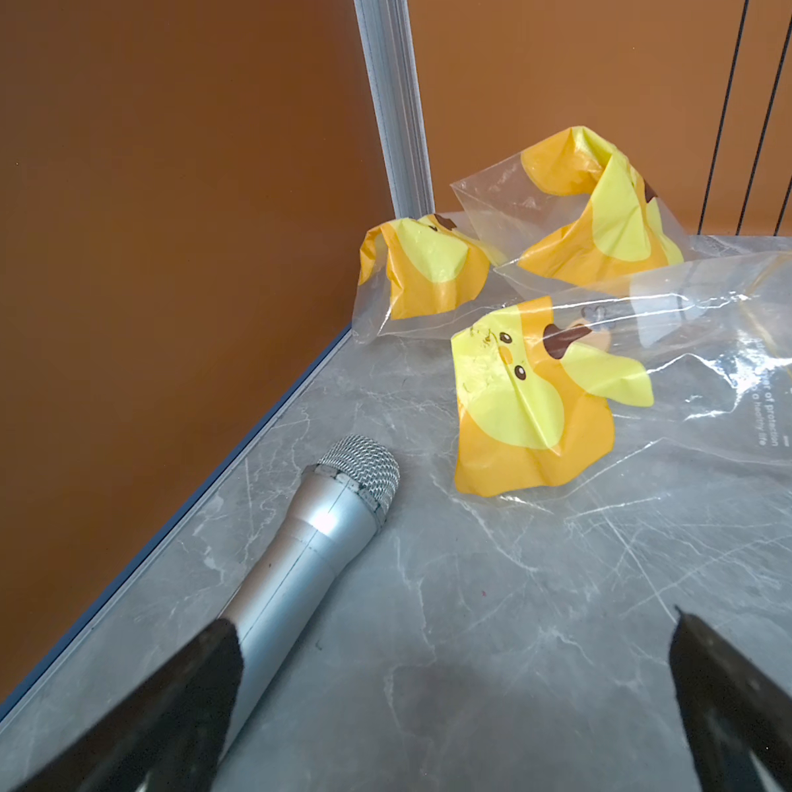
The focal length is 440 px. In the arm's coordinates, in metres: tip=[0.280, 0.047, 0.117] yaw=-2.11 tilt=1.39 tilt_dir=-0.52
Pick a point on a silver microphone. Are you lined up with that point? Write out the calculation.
Silver microphone: at (316, 536)
Going straight down, the gripper lands at: (483, 786)
Offset right in the image: about -0.070 m
Offset up in the image: about 0.076 m
Image right, in the arm's axes = (cos(yaw), sin(yaw)) = (cos(-2.11), sin(-2.11)) = (-0.513, -0.858)
Image up, in the arm's axes = (-sin(yaw), cos(yaw)) = (0.858, -0.513)
Move = offset right * image right + offset up * image up = -0.070 * (-0.513, -0.858) + 0.076 * (0.858, -0.513) = (0.101, 0.021) m
Goal = tip + move = (0.280, 0.047) + (0.101, 0.021) = (0.381, 0.068) m
Length of the move = sqrt(0.101^2 + 0.021^2) = 0.103 m
Lined up (within 0.02 m)? 0.103 >= 0.02, so no
